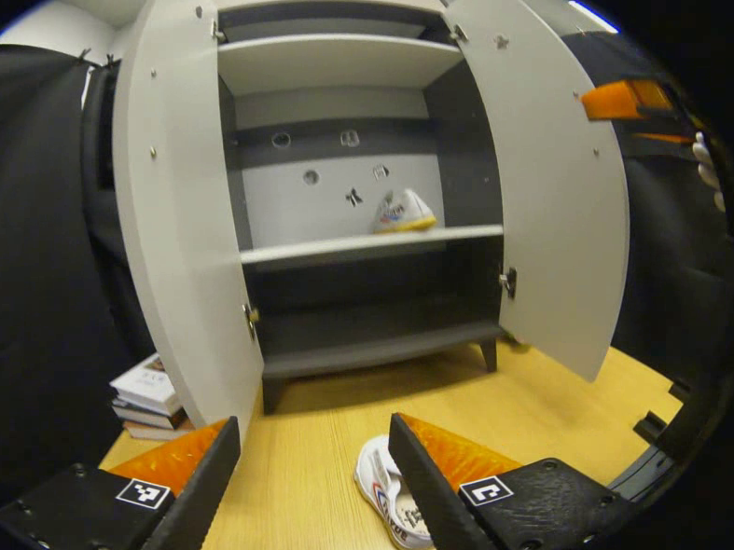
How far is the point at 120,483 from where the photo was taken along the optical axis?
4.6 centimetres

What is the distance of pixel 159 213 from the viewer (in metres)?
0.191

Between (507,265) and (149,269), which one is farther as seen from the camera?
(507,265)

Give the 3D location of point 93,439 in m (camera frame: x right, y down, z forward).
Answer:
(-0.839, 0.591, 0.492)

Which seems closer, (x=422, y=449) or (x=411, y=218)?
(x=422, y=449)

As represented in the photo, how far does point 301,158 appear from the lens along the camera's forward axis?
2.171 feet

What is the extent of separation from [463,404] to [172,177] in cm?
56.8

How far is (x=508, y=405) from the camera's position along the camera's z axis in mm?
443

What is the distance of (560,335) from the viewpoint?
15.06 inches

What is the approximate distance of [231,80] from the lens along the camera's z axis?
0.472 m

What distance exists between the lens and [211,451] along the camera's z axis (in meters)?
0.092

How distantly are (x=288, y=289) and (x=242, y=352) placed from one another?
0.340 m

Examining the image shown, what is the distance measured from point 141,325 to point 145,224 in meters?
0.919

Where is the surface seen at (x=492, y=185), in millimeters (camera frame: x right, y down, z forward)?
(254, -202, 531)

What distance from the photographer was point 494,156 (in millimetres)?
501

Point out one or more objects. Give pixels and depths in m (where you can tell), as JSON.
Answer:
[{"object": "white shoe", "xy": [403, 213], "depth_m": 0.500}, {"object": "open shoe cabinet", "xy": [332, 60]}]

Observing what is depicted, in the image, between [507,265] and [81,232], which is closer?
[507,265]

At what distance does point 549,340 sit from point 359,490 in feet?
1.246
